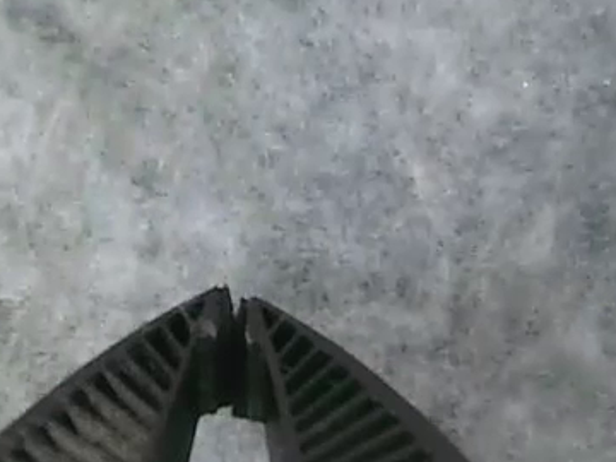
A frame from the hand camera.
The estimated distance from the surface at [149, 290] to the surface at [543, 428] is 7.4 centimetres.
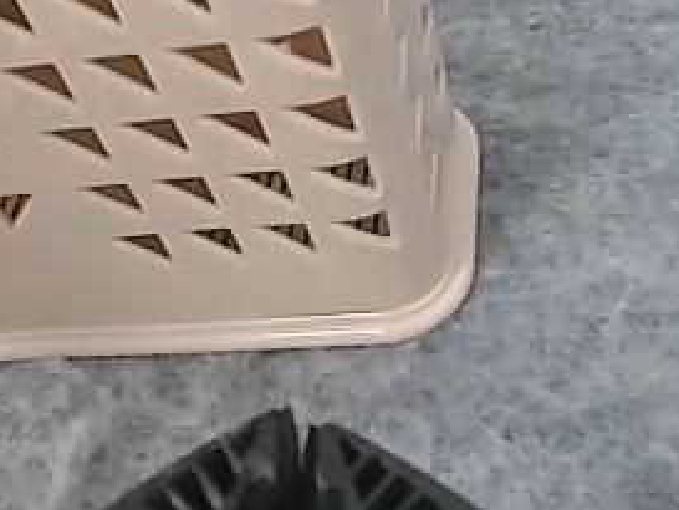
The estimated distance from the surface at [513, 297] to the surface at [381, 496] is 12.5 centimetres.
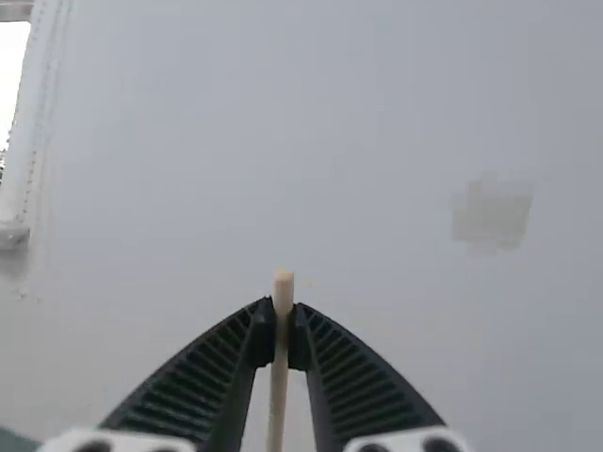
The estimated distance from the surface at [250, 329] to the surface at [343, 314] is 31.7 centimetres.
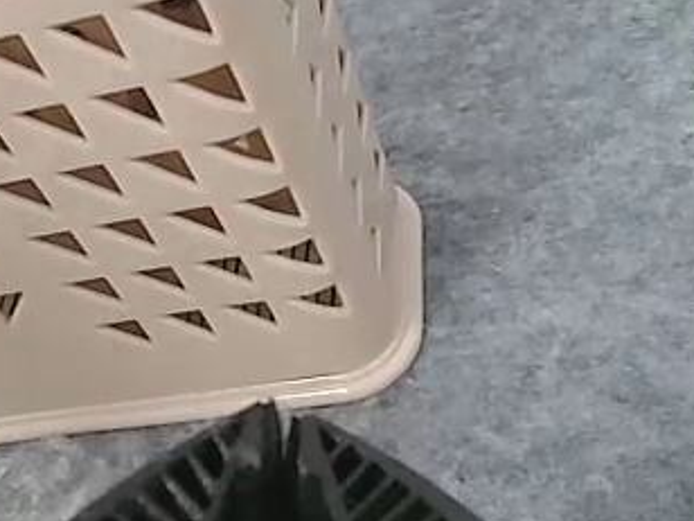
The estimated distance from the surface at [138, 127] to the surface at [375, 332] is 7.9 centimetres.
